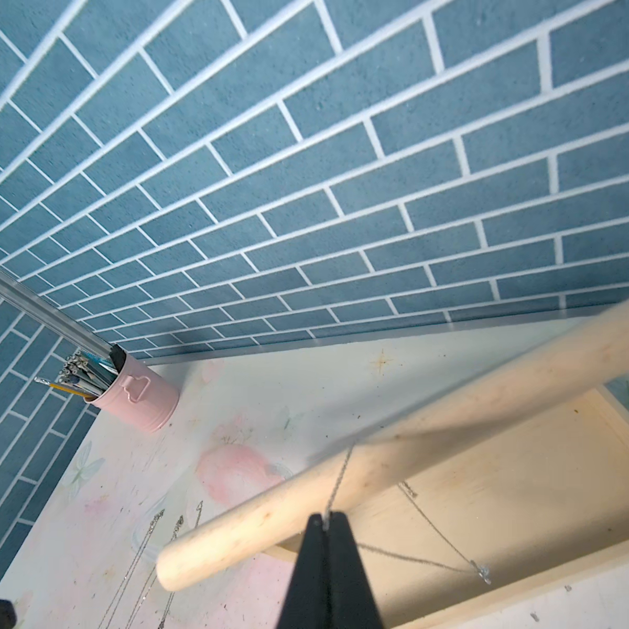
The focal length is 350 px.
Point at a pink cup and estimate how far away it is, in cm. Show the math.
Location: (141, 398)
Opposite edges: (114, 381), (167, 420)
Size in pixels = √((167 - 114)² + (420 - 381)²) = 66 px
True size ≈ 11.3 cm
Depth = focal length · true size / size in pixels = 350 · 11.3 / 66 = 59.9 cm
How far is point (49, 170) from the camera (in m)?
0.436
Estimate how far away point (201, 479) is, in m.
0.506
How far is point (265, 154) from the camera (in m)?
0.346
